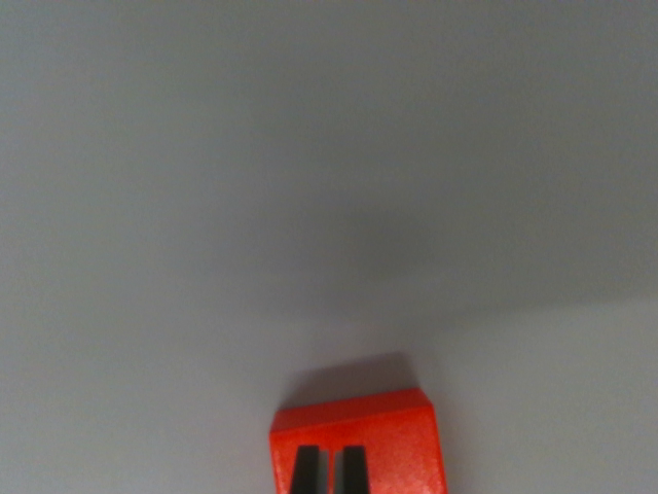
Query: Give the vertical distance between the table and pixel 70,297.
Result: Approximately 0.000m.
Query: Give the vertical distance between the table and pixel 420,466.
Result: Approximately 0.020m.
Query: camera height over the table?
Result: Approximately 0.184m.
